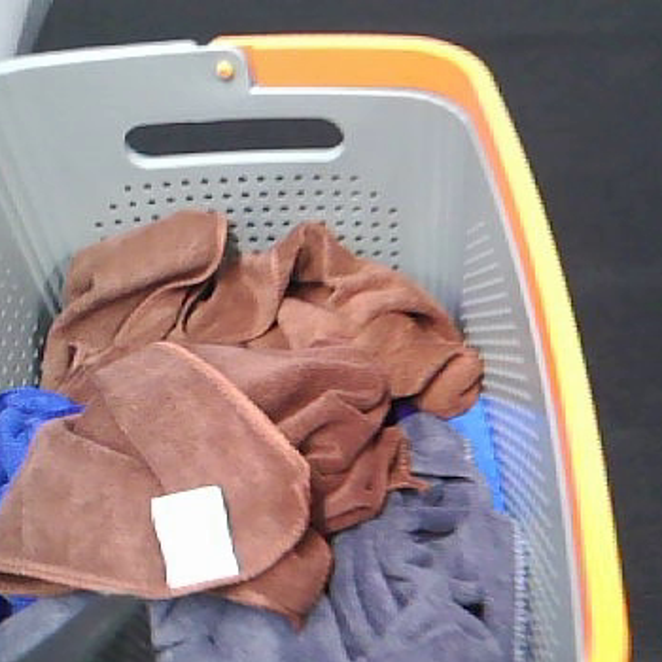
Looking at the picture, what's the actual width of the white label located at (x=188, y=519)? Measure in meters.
0.026

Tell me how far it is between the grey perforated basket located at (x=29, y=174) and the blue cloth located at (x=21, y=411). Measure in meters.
0.128

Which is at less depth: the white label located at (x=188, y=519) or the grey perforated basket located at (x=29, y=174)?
white label

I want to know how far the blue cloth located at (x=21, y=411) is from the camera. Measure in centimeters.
45.9

